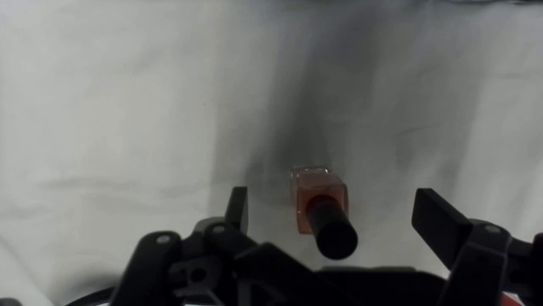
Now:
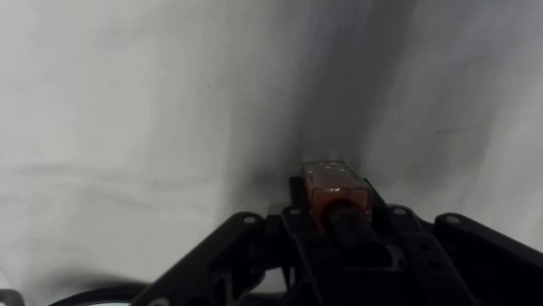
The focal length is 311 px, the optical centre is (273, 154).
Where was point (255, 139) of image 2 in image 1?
[245, 147]
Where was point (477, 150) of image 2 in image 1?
[440, 146]
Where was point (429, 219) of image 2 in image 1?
[404, 209]
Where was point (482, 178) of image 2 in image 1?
[447, 170]
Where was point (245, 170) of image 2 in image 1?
[238, 174]
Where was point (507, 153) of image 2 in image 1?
[467, 147]
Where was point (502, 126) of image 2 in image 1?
[460, 123]
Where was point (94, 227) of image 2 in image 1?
[108, 232]
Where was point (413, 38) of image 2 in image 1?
[375, 52]
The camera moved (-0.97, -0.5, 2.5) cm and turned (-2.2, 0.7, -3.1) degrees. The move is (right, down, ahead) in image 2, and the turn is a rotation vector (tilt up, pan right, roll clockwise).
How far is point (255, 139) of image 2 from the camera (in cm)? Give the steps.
In image 1: (245, 147)
Lens distortion: small
With the camera's turn undone = (245, 147) rotated by (2.2, -0.7, 3.1) degrees = (242, 133)
Shift in x = 242 - 255 = -13 px
Pixels from centre = 242 - 273 = -31 px
Depth = (focal length × move right - pixels from centre × move ahead) / shift = (311 × (-0.97) - (-31) × 2.5) / (-13) = (-301.67 - (-77.5)) / (-13) = -224.17 / (-13) = 17.2 cm
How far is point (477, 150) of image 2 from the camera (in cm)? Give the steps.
In image 1: (440, 146)
Lens distortion: small
With the camera's turn undone = (440, 146) rotated by (2.2, -0.7, 3.1) degrees = (436, 143)
Shift in x = 436 - 477 = -41 px
Pixels from centre = 436 - 273 = 163 px
Depth = (focal length × move right - pixels from centre × move ahead) / shift = (311 × (-0.97) - 163 × 2.5) / (-41) = (-301.67 - 407.5) / (-41) = -709.17 / (-41) = 17.3 cm
